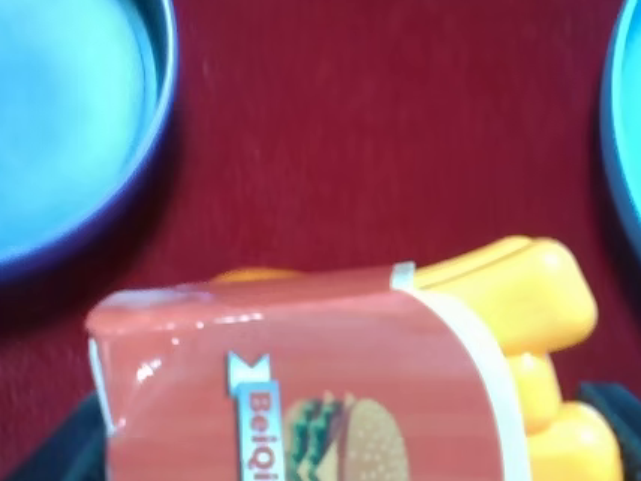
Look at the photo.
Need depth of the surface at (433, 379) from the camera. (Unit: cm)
9.1 centimeters
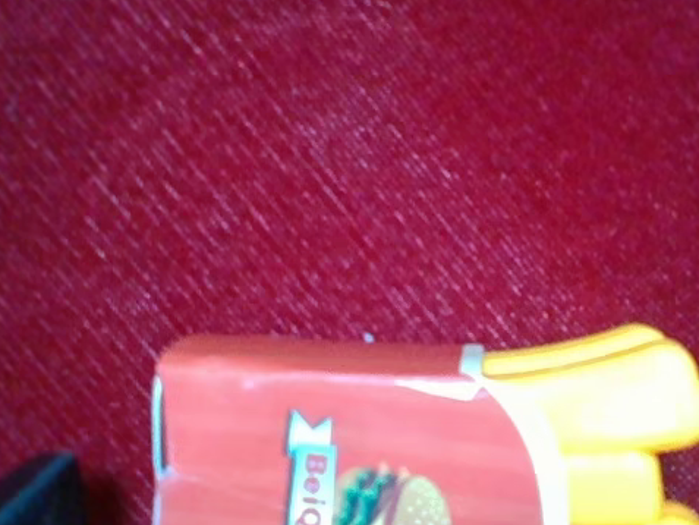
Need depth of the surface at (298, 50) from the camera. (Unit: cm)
12.9 centimeters
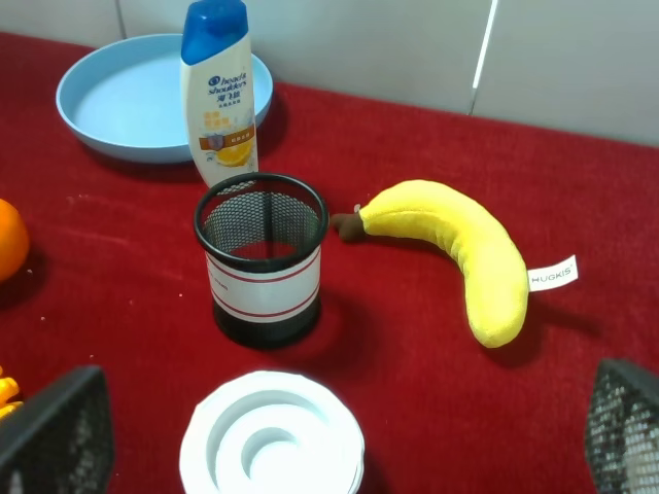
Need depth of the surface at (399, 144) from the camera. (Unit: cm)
62.3 centimeters
